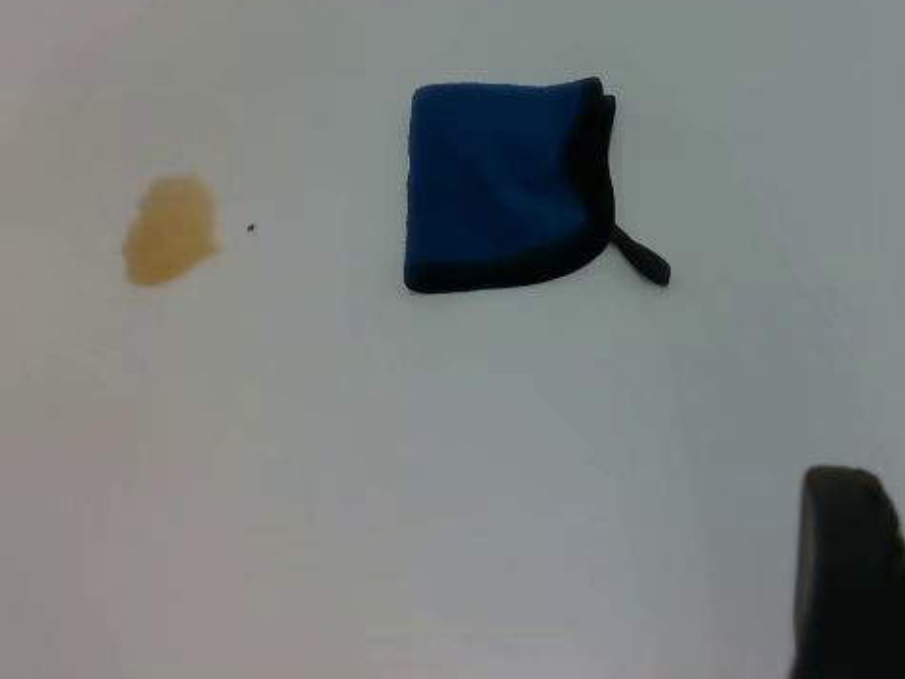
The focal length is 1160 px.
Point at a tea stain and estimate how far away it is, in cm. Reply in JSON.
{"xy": [172, 239], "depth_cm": 60.2}
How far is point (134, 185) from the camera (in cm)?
62.5
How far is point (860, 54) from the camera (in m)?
0.639
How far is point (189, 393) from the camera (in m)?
0.550
